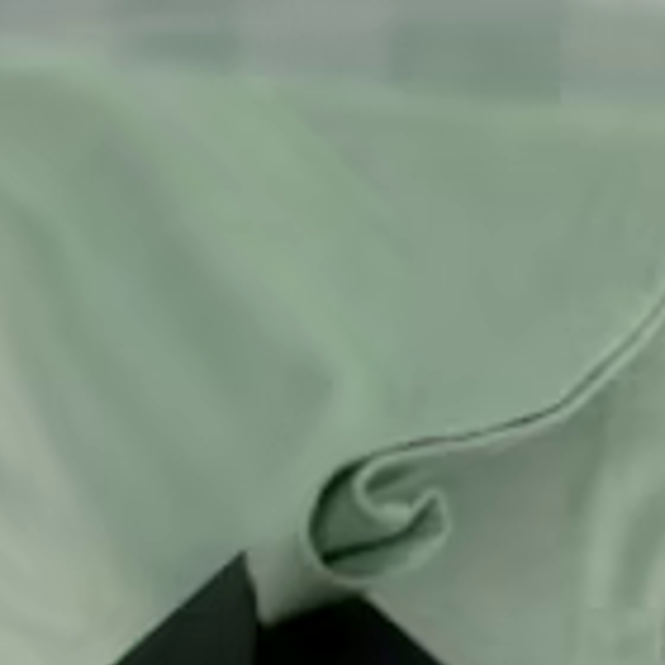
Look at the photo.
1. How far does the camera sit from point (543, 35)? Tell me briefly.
About 9.2 inches from the camera.
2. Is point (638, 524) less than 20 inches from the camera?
yes
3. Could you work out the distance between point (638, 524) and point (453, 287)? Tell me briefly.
Around 2.7 inches, point to point.
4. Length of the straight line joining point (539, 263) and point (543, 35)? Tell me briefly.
Close to 1.9 inches.
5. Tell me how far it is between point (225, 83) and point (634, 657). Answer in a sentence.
The distance is about 6.5 inches.
